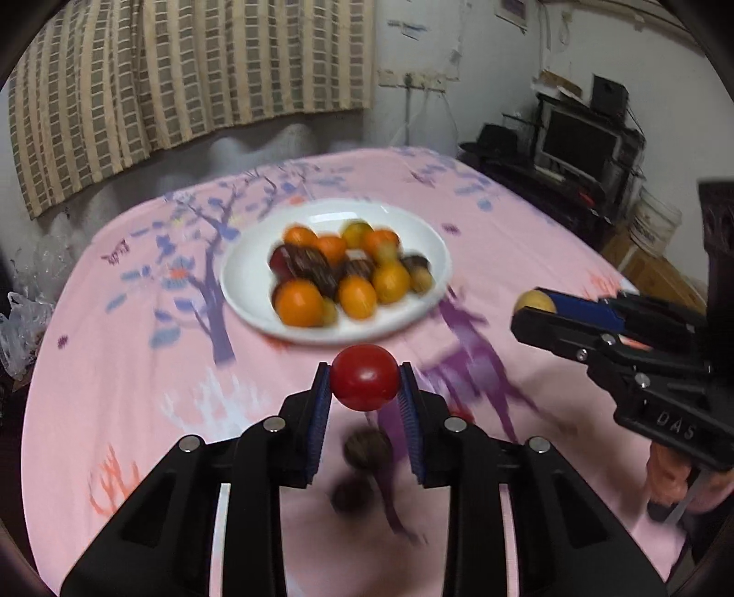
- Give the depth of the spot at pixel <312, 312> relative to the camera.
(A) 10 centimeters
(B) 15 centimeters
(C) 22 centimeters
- (C) 22 centimeters
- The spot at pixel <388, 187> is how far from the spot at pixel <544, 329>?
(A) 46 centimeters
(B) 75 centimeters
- (A) 46 centimeters
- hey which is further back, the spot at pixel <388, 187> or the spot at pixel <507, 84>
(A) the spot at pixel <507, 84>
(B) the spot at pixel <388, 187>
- (A) the spot at pixel <507, 84>
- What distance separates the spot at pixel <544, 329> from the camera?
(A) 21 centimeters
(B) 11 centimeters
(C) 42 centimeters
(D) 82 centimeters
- (B) 11 centimeters
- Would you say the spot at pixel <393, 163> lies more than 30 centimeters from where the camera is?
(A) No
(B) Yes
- (B) Yes
